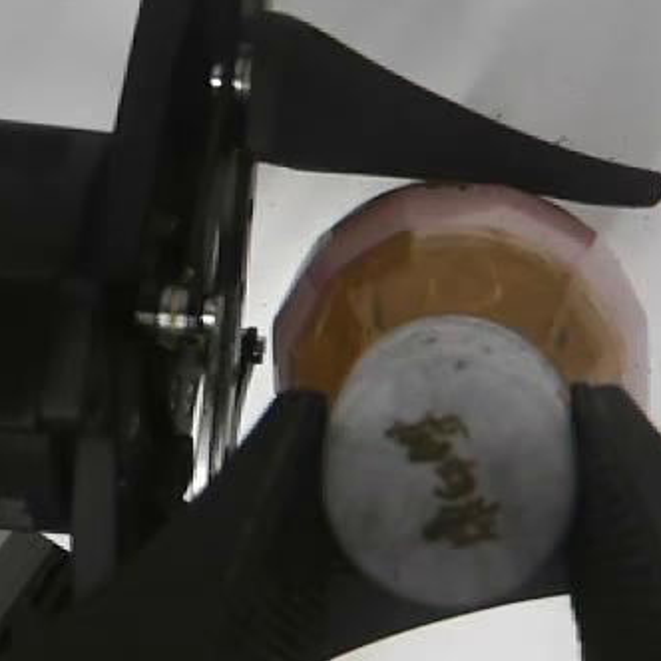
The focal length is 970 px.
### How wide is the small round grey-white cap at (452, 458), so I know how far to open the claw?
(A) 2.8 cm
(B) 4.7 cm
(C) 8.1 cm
A

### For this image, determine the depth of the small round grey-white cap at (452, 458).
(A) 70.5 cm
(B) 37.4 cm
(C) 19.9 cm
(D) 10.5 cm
D

